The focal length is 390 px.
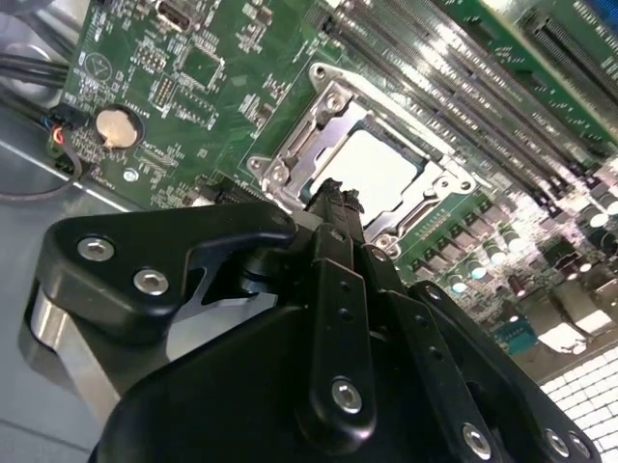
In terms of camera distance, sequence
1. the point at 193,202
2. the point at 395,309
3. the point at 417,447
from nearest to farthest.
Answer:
1. the point at 417,447
2. the point at 395,309
3. the point at 193,202

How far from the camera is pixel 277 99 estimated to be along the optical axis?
0.589ft

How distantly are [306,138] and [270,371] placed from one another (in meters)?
0.134

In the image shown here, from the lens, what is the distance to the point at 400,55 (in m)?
0.163

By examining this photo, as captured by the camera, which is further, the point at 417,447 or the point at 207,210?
the point at 207,210

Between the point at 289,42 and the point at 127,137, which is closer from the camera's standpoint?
the point at 289,42

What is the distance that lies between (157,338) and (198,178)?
0.480ft

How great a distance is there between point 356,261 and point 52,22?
0.603 feet

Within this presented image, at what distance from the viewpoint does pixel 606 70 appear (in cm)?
16.3

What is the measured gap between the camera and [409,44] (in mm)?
160

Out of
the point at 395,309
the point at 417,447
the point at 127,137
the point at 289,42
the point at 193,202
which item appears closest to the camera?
the point at 417,447

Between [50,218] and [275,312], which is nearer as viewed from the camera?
[275,312]

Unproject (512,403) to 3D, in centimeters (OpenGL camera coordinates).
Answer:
(4.6, -3.9, -8.5)

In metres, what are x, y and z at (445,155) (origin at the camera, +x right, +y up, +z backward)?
(0.068, 0.036, -0.188)

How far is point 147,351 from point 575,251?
22.7cm

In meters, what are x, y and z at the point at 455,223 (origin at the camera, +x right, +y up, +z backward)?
(0.082, 0.004, -0.211)

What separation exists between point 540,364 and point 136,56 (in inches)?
11.09

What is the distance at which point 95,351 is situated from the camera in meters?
0.065

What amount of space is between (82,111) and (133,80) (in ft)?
0.111

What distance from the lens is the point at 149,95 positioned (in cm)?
18.2

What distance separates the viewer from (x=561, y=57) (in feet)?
0.503

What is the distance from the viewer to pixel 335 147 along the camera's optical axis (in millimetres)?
184

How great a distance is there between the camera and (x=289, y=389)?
0.067m
